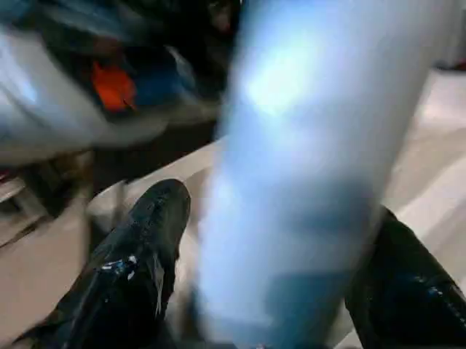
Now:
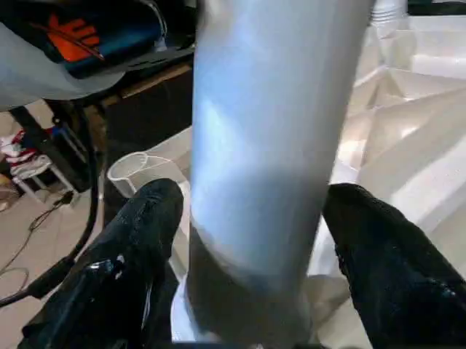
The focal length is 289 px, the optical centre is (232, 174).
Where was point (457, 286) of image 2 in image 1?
on the gripper
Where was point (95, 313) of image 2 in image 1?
on the gripper
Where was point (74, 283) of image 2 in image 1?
on the gripper
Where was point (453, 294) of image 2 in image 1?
on the gripper
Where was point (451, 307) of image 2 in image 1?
on the gripper
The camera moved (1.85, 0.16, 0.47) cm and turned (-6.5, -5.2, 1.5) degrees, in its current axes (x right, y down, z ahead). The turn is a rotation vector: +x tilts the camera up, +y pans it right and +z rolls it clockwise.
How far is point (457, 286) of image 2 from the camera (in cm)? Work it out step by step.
Same point in image 1: it moves with the camera, so can't triangulate
Estimated depth ~ 5.8 cm
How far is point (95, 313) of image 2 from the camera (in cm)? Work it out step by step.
Same point in image 1: it moves with the camera, so can't triangulate
Estimated depth ~ 5.8 cm
